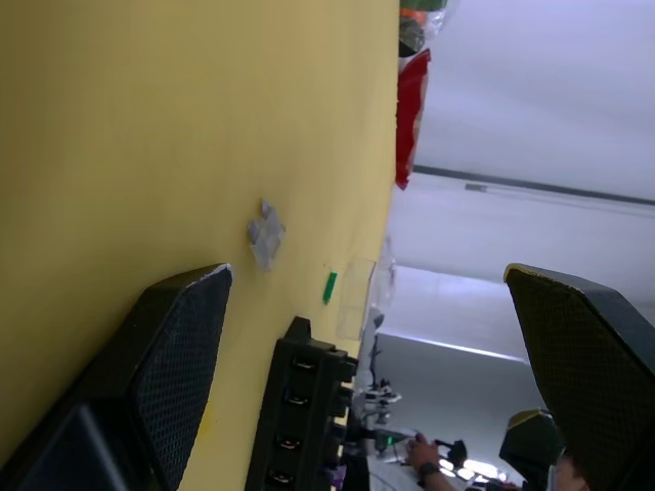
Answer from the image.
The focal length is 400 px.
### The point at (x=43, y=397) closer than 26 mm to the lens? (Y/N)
N

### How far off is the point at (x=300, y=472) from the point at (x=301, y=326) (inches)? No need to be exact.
3 in

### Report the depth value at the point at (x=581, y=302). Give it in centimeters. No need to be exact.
7 cm

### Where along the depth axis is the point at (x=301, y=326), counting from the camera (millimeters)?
209 mm

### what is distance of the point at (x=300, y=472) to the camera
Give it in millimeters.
172 mm

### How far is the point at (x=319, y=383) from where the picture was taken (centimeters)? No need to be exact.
18 cm

